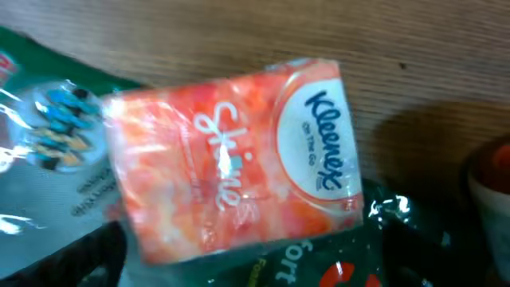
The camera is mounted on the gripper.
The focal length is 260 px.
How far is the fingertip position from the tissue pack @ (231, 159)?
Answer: 3.3 centimeters
